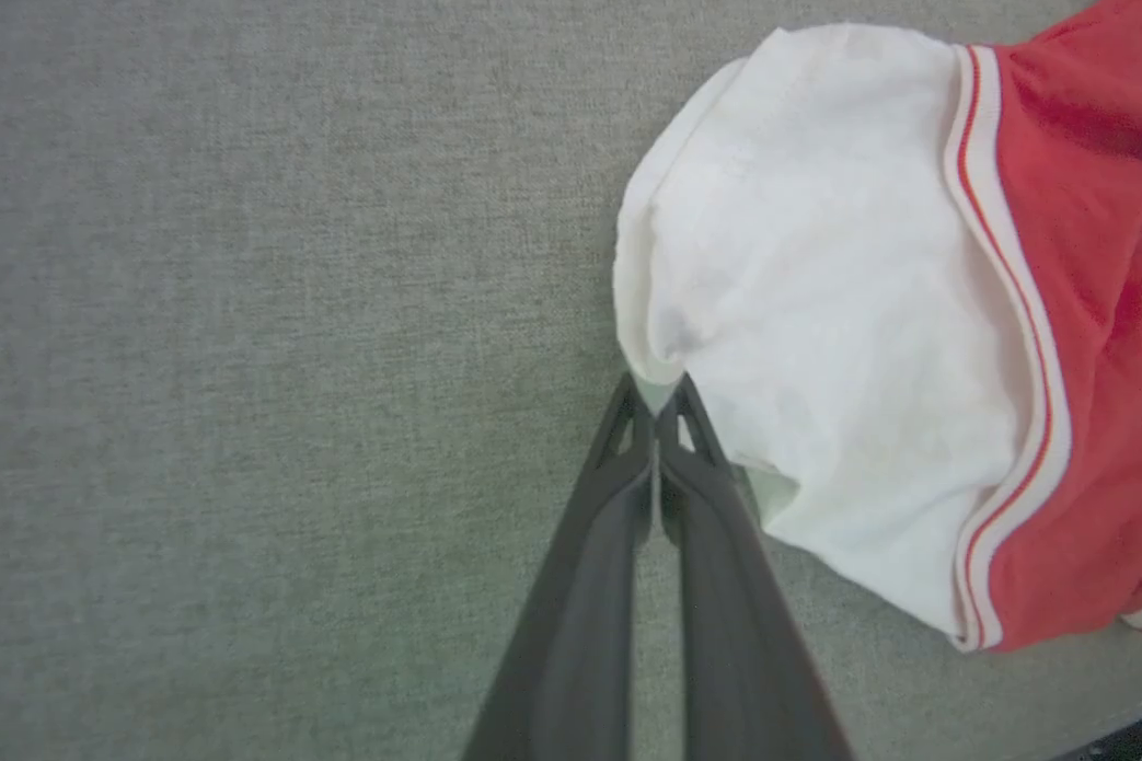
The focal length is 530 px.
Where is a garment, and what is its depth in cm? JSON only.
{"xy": [975, 269], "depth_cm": 14.2}
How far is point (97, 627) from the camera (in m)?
0.103
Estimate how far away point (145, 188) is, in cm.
11.8
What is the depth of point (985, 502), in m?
0.130
